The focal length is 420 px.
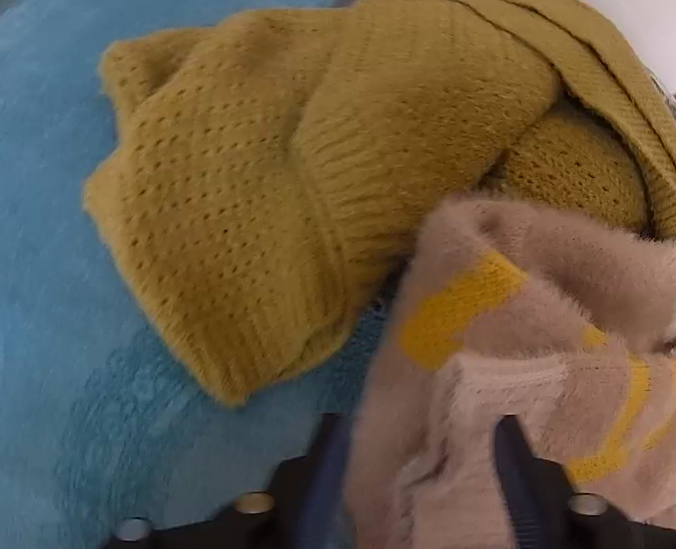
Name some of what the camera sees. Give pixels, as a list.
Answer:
- beige sweater (545,311)
- mustard knit sweater (245,161)

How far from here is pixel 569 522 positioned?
0.06 m

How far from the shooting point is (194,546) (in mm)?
66

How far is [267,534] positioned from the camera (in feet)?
0.23

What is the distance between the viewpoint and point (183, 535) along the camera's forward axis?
0.228 ft

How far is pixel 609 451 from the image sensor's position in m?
0.16
